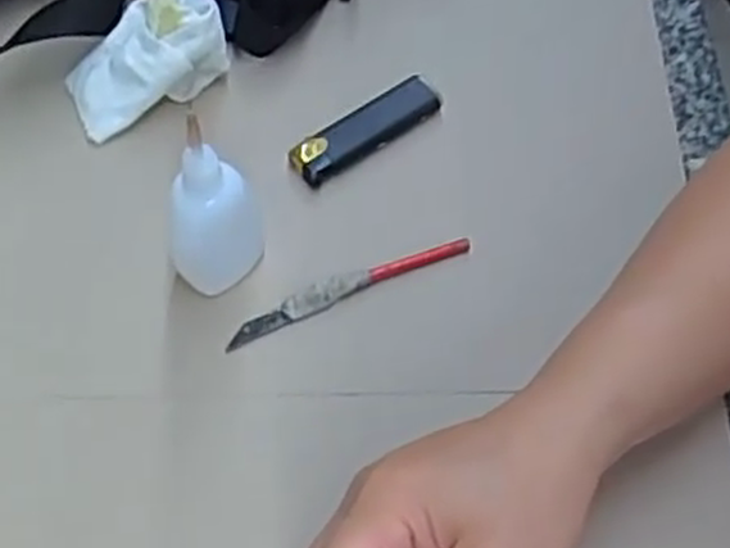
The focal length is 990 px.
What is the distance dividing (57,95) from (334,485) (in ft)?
0.856

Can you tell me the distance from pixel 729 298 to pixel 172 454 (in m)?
0.234

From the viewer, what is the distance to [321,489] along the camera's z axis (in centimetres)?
42.6

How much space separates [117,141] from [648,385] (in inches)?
11.76

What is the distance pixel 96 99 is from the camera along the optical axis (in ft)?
1.676

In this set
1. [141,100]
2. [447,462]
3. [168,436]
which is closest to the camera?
[447,462]

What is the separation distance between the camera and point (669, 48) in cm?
54.9

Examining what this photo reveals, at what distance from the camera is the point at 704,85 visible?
0.536 metres

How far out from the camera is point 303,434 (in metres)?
0.433

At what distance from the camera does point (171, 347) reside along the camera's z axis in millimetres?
449

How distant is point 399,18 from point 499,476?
0.345m

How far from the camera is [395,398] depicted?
438mm

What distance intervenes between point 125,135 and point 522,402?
271 mm

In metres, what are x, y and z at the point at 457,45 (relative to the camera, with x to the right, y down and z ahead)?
(0.052, -0.130, 0.591)

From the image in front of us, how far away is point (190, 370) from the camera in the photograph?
44.3 centimetres

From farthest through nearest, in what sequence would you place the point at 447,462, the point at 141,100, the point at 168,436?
the point at 141,100 → the point at 168,436 → the point at 447,462

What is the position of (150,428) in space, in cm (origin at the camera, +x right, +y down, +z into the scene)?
(-9.4, 6.7, 42.4)

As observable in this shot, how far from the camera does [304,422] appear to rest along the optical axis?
0.434 metres

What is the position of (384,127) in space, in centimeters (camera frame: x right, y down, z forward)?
(0.9, -7.2, 50.5)

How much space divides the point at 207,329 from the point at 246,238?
1.89 inches

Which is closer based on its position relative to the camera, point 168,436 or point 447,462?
point 447,462
